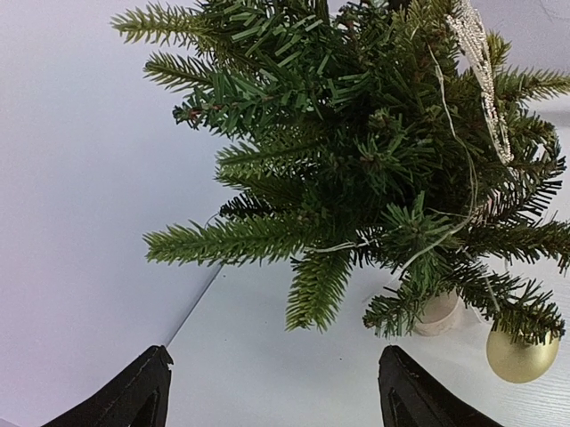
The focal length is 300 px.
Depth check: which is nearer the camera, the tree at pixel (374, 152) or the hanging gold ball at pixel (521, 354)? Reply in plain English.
The tree, I think.
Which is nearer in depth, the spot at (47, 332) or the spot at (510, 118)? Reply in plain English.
The spot at (510, 118) is nearer the lens.
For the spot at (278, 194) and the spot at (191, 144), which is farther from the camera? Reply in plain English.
It's the spot at (191, 144).
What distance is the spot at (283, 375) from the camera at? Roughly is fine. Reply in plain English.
It's roughly 0.38 m from the lens.
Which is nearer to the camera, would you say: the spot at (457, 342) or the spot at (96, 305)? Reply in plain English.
The nearer one is the spot at (457, 342).
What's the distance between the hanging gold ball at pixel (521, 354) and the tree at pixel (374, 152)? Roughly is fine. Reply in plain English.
roughly 0.16 m
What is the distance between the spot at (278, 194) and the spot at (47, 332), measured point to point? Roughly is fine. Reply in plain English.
About 0.49 m apart.
